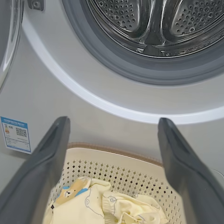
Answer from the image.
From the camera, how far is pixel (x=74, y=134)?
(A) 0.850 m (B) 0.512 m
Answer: B
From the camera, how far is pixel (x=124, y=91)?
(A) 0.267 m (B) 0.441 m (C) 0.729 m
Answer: B
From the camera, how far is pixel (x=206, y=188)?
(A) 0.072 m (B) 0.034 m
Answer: A
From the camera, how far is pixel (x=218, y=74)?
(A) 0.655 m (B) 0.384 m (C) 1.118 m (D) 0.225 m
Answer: B
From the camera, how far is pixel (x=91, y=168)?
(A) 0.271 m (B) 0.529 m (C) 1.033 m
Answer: B
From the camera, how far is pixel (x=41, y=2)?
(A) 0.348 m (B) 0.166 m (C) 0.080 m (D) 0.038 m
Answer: A
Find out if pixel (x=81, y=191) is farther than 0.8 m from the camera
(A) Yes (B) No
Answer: B
